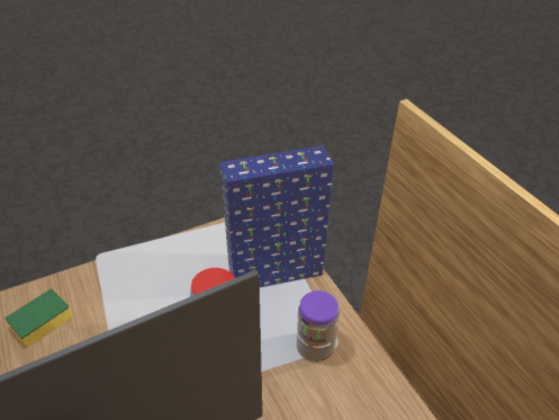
dist the point at (208, 177) to the sponge at (38, 318) ... 185.1 cm
the box at (277, 214) behind the point at (210, 348) (depth) ... 34.4 cm
camera range to the jar at (317, 325) ... 88.4 cm
point-to-point distance the box at (277, 214)–the jar at (317, 325) ... 20.5 cm
point-to-point distance the point at (116, 376)–the point at (117, 316) ... 48.7 cm
the sponge at (38, 318) observed depth ... 97.2 cm
